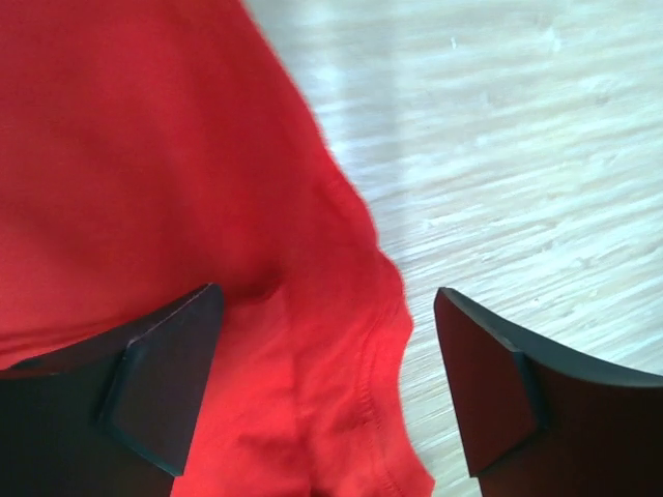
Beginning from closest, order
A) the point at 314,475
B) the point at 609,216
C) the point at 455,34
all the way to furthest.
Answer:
the point at 455,34 → the point at 314,475 → the point at 609,216

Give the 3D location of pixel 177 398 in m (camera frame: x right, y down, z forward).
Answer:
(-0.042, 0.041, 0.110)

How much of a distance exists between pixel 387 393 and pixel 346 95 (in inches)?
5.86

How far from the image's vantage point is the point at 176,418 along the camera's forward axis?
4.30 inches

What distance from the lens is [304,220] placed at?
0.163 metres

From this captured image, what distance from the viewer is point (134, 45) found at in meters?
0.126

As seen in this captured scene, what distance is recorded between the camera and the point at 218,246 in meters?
0.156

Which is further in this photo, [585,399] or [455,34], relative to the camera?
[455,34]

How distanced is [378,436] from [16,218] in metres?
0.193

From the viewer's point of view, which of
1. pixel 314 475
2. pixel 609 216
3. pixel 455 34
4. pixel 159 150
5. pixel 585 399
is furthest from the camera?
pixel 609 216

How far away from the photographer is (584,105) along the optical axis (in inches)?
7.83

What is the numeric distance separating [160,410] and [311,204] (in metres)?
0.091

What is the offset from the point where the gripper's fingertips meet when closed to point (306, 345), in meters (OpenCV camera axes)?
(-0.009, 0.026, 0.034)

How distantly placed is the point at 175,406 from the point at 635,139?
0.843 feet

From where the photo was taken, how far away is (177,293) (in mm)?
158

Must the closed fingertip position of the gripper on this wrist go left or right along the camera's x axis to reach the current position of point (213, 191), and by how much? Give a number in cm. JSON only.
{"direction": "left", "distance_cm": 4.1}

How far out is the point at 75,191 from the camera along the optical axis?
13.4 centimetres

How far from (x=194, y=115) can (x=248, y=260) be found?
5.7cm

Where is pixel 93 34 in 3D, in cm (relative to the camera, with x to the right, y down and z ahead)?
(-7.3, -6.5, 12.2)

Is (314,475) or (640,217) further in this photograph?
(640,217)

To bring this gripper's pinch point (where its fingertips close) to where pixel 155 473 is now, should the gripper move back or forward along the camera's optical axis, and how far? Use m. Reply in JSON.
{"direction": "back", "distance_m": 0.052}

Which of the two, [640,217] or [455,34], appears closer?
[455,34]

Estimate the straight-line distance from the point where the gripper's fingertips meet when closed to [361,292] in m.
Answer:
0.037

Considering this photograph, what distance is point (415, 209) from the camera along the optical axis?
0.184m

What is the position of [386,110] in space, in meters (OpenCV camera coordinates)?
(0.022, -0.056, 0.164)

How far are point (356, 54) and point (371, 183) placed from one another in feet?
0.165

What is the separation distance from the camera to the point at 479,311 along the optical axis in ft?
0.383
